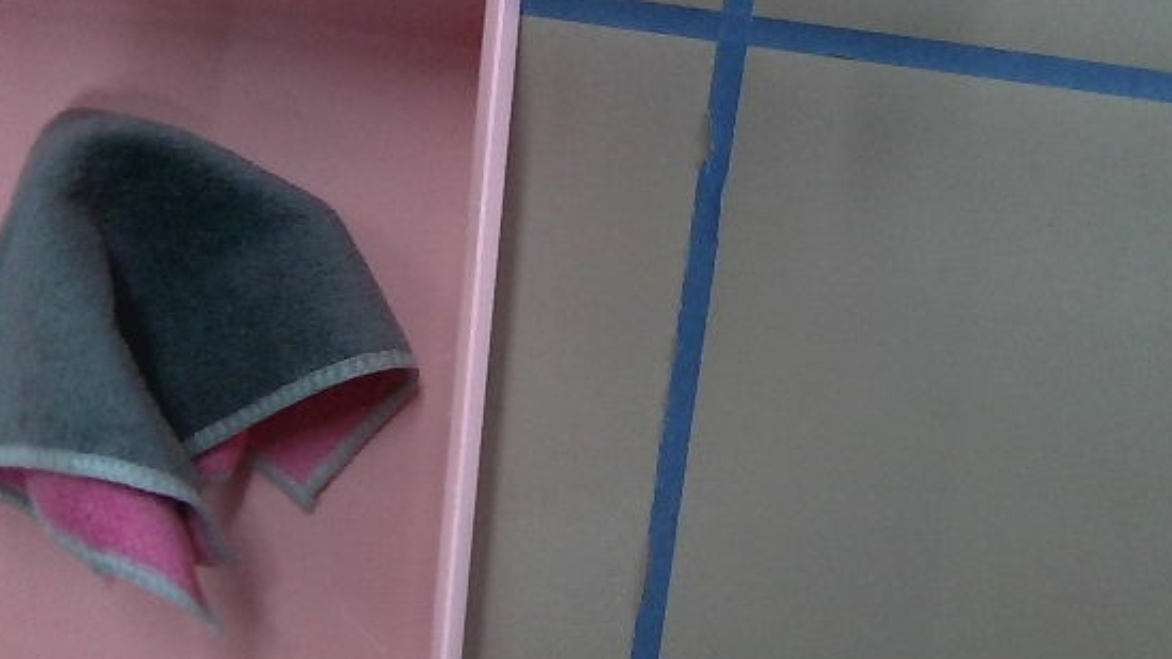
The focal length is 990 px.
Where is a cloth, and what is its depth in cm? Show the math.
Location: (163, 341)
Endpoints: (72, 550), (272, 175)
Size in pixels = √((272 - 72)² + (550 - 175)²) = 425 px
Real size ≈ 12.9 cm
Distance = focal length · real size / size in pixels = 990 · 12.9 / 425 = 30.0 cm
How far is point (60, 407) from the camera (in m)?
0.269
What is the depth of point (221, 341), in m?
0.323
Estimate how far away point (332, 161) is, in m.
0.341
